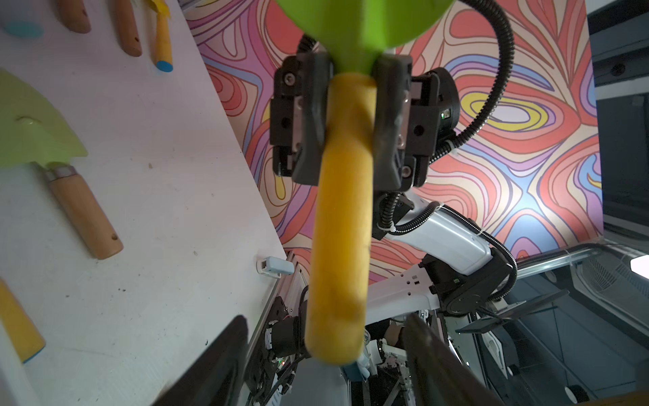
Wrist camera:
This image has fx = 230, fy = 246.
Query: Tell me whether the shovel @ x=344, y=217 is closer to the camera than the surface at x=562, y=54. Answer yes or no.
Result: Yes
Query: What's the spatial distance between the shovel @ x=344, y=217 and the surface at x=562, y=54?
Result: About 81.6 centimeters.
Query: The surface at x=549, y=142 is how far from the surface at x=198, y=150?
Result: Around 86.2 centimeters.
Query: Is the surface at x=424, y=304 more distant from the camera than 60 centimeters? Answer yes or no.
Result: No
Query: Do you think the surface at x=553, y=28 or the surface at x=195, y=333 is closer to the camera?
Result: The nearer one is the surface at x=195, y=333.
